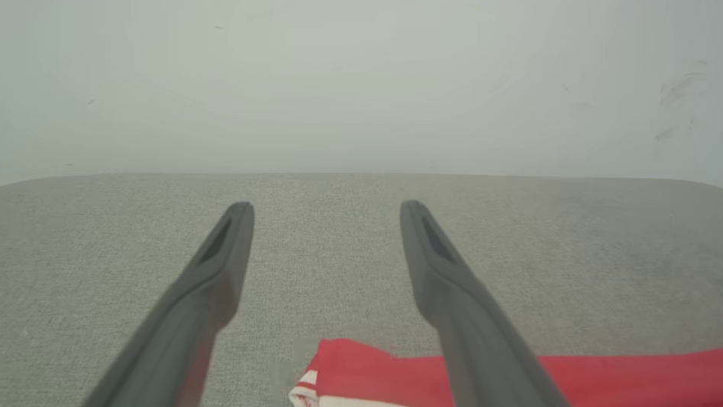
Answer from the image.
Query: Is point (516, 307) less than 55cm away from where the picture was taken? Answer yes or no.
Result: Yes.
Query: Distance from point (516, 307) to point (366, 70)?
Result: From point (366, 70) to point (516, 307) it is 433mm.
